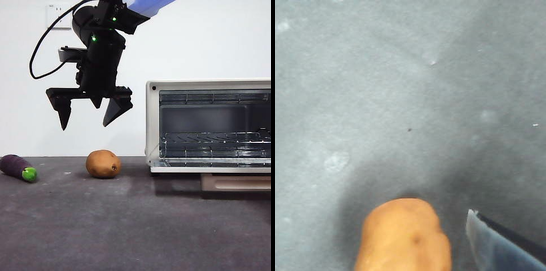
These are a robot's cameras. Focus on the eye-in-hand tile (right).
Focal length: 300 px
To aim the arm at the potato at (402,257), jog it 2.1 cm to the right and 5.1 cm down.
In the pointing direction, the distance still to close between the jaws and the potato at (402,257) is 3.6 cm.
